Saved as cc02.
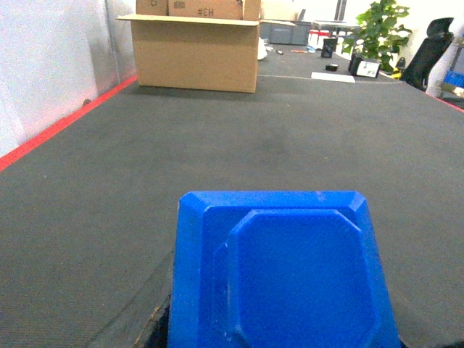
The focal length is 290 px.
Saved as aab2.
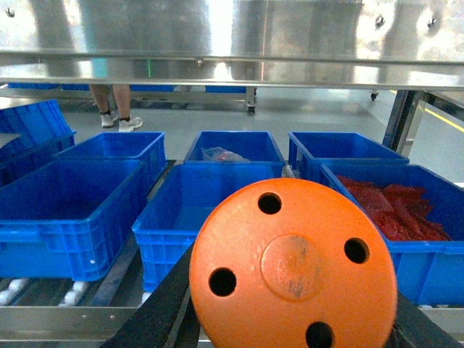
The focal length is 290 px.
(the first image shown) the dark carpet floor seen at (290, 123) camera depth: 86.9 cm
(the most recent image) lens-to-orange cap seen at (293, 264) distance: 6.5 cm
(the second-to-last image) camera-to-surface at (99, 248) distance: 39.8 cm
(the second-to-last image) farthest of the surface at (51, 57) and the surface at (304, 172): The surface at (51, 57)
